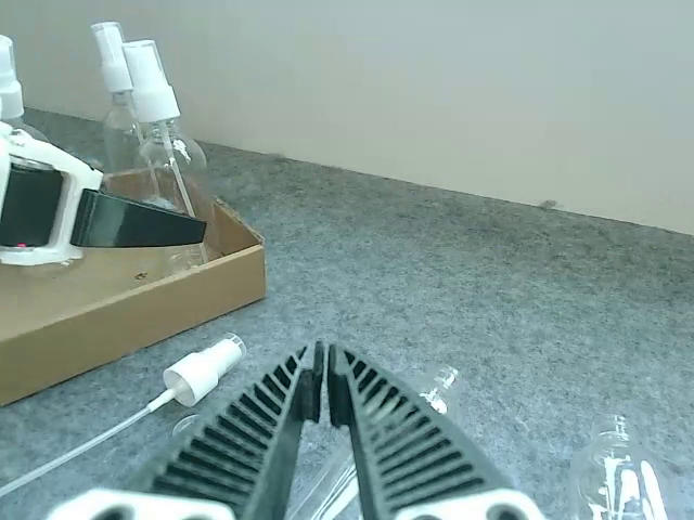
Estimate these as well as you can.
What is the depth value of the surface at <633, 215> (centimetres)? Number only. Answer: 41.2
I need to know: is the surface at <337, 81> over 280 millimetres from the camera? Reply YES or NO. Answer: YES
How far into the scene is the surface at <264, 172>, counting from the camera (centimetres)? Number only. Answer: 47.3
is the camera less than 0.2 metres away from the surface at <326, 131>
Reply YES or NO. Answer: NO
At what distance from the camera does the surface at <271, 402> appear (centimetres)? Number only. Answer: 10.3
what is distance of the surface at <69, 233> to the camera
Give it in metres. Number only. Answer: 0.201
